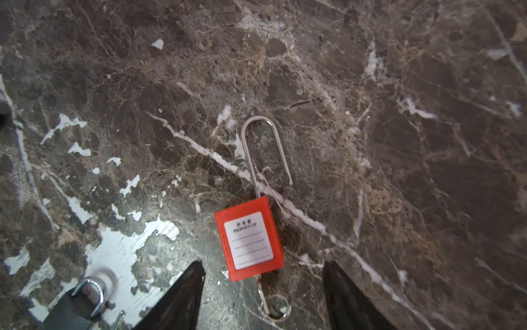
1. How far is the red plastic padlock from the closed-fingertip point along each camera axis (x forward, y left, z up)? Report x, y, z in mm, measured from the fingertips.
(32, 8, 3)
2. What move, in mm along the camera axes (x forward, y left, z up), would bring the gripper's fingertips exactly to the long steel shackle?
(53, 2, 86)
